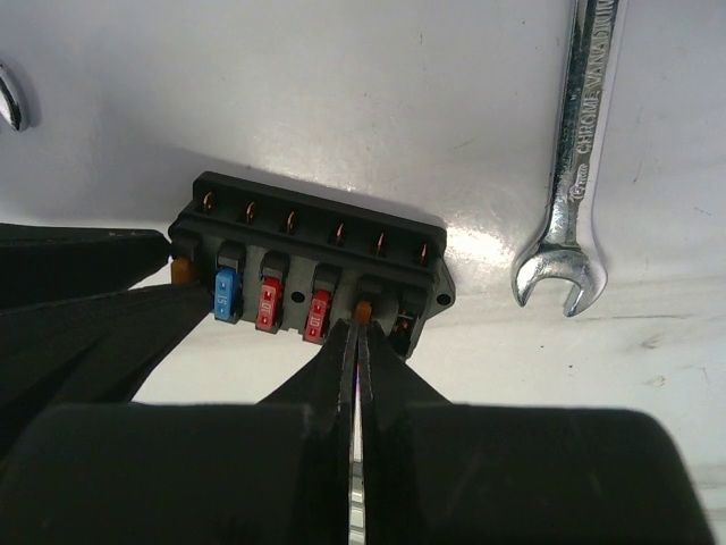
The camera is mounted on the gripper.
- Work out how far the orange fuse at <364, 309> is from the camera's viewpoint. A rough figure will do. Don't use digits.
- fifteen centimetres
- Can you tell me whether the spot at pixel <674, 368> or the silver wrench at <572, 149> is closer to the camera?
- the silver wrench at <572, 149>
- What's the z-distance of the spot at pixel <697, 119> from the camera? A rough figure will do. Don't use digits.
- thirteen centimetres
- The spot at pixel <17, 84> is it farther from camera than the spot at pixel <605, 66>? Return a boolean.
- true
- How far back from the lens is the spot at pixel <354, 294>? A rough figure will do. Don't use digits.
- fifteen centimetres
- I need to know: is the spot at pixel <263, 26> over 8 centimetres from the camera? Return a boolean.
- true
